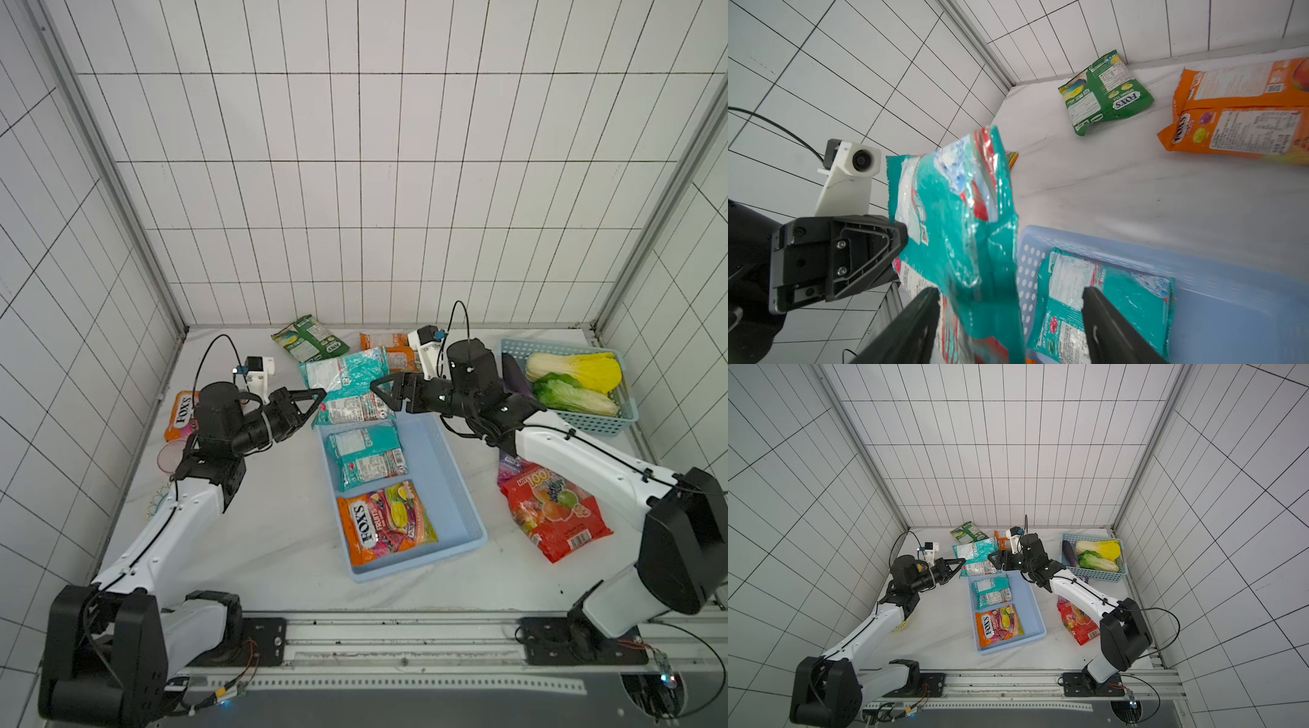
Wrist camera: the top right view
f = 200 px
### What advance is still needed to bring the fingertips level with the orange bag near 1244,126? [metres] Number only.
0.175

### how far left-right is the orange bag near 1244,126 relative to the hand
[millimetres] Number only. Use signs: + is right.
268

